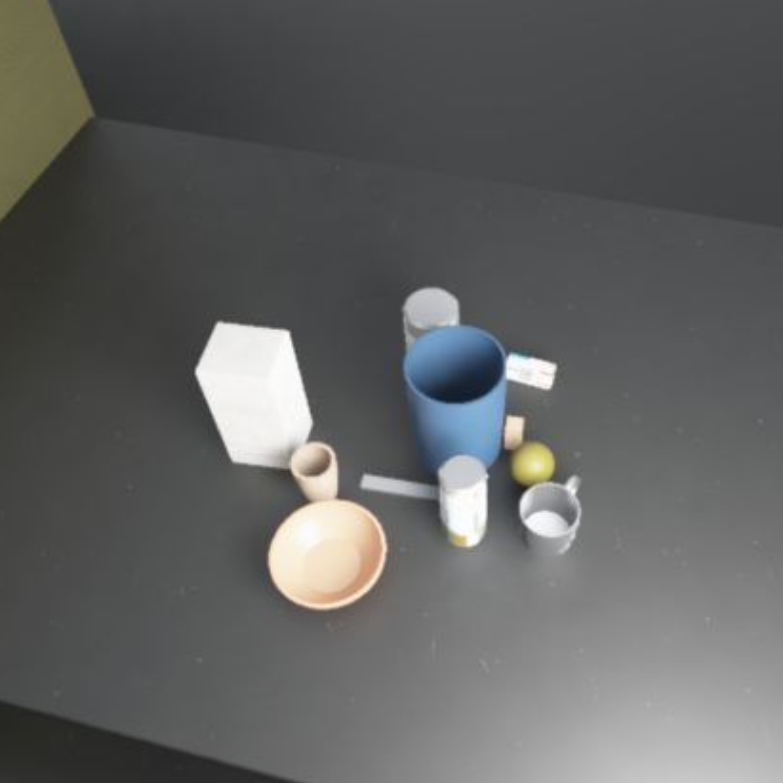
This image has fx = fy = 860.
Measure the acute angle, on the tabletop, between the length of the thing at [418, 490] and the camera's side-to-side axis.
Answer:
14 degrees
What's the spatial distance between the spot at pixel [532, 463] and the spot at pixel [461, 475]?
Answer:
13.4 cm
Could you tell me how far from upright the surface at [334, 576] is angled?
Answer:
90 degrees
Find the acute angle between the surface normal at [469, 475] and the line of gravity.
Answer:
1 degree
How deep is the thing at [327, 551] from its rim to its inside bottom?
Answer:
3.5 cm
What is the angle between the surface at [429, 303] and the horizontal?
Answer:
0 degrees
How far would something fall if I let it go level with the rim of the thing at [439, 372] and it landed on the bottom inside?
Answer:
16.1 cm
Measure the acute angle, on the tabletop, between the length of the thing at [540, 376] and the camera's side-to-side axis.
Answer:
22 degrees
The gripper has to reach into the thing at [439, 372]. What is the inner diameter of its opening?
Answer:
11.5 cm
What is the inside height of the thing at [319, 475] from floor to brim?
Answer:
7.2 cm
